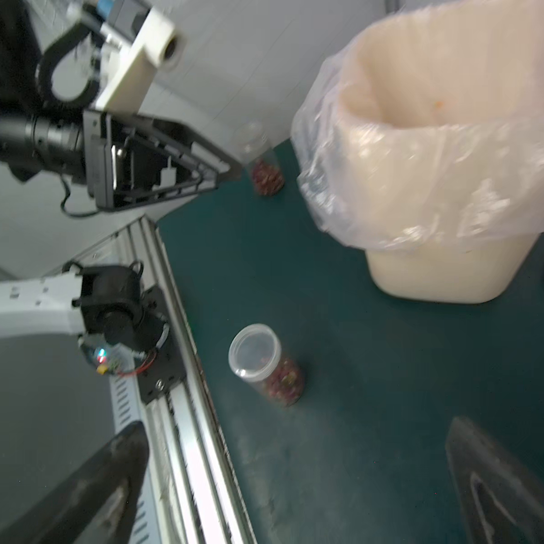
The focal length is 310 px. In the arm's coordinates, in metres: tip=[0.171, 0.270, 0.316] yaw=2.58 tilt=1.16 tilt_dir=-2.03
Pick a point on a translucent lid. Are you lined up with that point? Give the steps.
Translucent lid: pixel (255, 346)
Going straight down, the gripper lands at: (365, 504)
Gap right in the image ≈ -0.096 m
Gap up in the image ≈ 0.130 m
Image right, in the arm's axes = (cos(yaw), sin(yaw)) = (cos(2.58), sin(2.58)) = (-0.846, 0.533)
Image up, in the arm's axes = (-sin(yaw), cos(yaw)) = (-0.533, -0.846)
Move = gap right * image right + gap up * image up = -0.096 * (-0.846, 0.533) + 0.130 * (-0.533, -0.846) = (0.012, -0.161) m
Goal = tip + move = (0.171, 0.270) + (0.012, -0.161) = (0.183, 0.109) m
Distance to move = sqrt(0.012^2 + (-0.161)^2) = 0.161 m
Lined up (within 0.02 m)? 0.161 >= 0.02, so no
